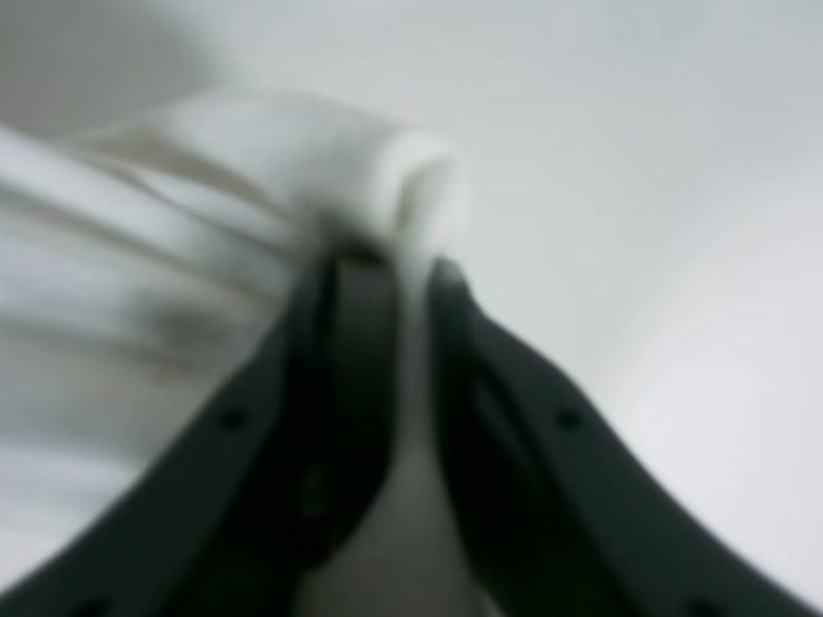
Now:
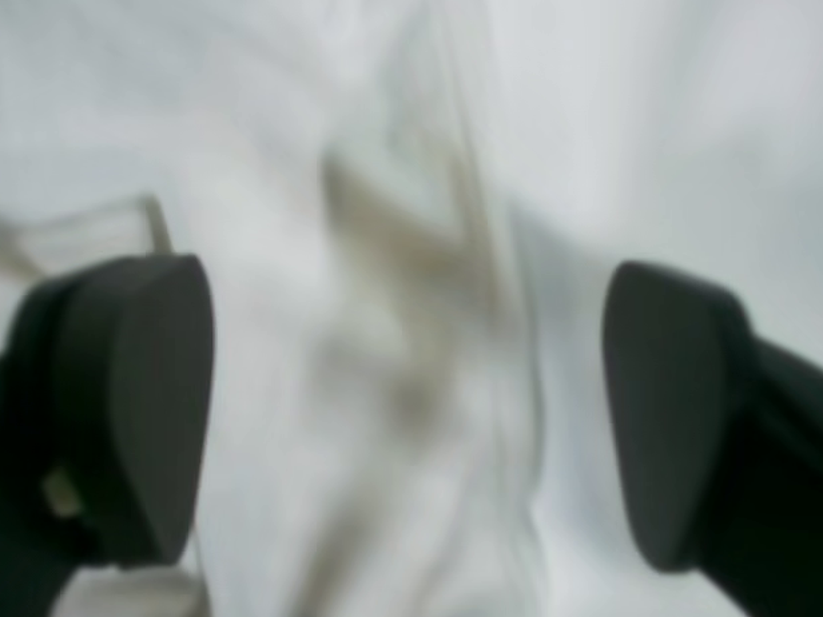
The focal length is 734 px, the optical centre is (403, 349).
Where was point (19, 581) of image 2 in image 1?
on the gripper
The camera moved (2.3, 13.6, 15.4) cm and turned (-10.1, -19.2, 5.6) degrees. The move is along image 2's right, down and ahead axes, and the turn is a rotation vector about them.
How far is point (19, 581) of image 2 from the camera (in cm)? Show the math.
Match in image 1: it moves with the camera, so can't triangulate
Estimated depth ≈ 7.7 cm
